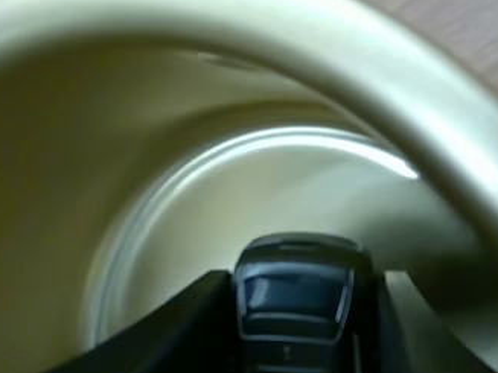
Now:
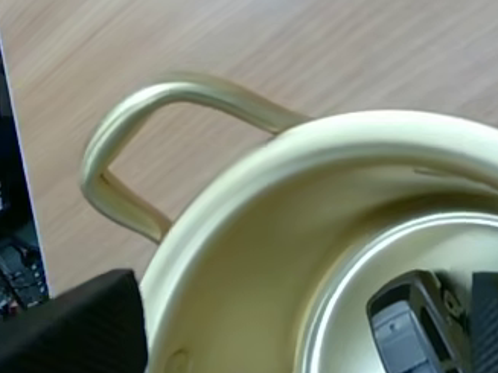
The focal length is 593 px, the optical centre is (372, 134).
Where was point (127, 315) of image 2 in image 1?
on the gripper
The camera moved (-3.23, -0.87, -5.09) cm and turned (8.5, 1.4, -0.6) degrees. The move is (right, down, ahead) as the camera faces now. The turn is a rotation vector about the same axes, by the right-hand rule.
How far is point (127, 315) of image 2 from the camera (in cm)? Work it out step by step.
Match in image 1: it moves with the camera, so can't triangulate
Depth ~ 10.4 cm
